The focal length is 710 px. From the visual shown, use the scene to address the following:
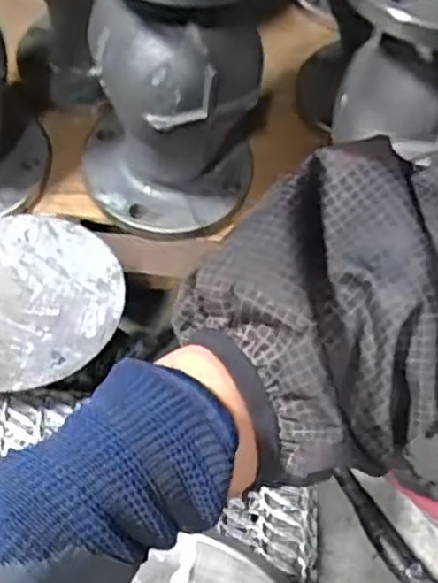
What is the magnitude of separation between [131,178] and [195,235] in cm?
8.7

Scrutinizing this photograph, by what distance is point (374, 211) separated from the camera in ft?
0.821

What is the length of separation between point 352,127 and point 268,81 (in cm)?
31.7

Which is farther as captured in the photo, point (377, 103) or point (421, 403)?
point (377, 103)

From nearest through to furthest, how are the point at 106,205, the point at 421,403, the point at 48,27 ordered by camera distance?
the point at 421,403 → the point at 106,205 → the point at 48,27

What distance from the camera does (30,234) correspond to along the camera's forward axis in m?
0.603

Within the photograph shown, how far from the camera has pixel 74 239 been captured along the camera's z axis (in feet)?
1.987

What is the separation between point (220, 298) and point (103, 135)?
59.7 centimetres

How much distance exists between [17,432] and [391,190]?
39.5 cm

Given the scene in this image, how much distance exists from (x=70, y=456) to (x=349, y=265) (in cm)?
11.1

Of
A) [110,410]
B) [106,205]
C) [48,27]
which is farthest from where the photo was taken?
[48,27]

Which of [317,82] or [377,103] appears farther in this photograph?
[317,82]

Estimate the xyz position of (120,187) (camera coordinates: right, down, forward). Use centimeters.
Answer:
(-10.1, -10.0, 74.6)

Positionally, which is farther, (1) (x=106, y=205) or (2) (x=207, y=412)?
(1) (x=106, y=205)

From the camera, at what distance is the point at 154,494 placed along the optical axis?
0.206m

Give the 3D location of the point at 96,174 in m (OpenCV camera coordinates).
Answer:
(-0.127, -0.115, 0.754)

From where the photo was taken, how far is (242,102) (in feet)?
2.022

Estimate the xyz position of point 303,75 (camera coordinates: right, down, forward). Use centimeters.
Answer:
(9.9, -25.1, 93.0)

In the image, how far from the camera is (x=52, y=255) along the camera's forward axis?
595mm

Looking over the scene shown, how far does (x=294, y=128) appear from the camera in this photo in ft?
2.572

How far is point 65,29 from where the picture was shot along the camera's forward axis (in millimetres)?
787

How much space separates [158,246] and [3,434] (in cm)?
27.1

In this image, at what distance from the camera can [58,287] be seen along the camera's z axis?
576 mm
